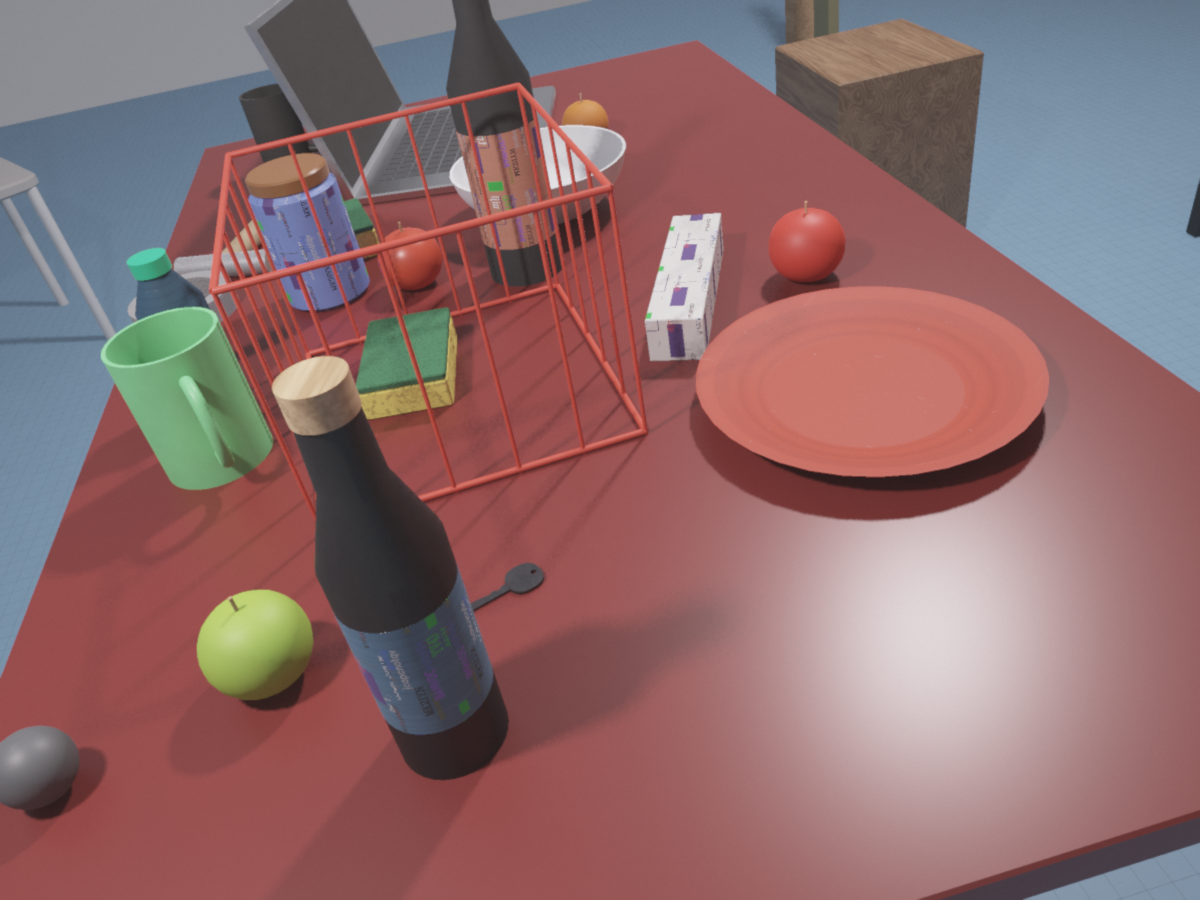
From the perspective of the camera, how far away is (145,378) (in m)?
0.647

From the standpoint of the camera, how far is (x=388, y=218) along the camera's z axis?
109.4 centimetres

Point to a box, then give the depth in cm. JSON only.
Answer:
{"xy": [685, 289], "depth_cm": 76.5}

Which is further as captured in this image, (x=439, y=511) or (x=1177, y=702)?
(x=439, y=511)

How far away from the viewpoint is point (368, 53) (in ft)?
4.360

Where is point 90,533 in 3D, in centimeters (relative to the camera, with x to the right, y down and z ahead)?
(-38.3, 6.3, 68.6)

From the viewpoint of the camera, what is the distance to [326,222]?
873 mm

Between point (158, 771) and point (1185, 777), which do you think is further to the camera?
point (158, 771)

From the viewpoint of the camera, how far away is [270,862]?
0.450m

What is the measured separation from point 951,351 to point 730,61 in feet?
11.037

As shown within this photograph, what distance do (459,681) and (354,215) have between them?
720 millimetres

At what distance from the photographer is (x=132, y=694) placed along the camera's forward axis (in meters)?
0.552

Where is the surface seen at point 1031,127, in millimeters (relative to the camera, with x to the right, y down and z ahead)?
(1286, -961, 2722)

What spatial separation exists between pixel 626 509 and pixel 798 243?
0.313 metres

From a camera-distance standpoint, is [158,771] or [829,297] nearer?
[158,771]

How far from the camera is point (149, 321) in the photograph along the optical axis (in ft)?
2.306

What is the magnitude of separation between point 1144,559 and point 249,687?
0.508 meters

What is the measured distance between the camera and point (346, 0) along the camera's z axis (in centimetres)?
131.0

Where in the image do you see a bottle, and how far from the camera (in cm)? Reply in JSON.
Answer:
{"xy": [392, 582], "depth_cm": 38.9}
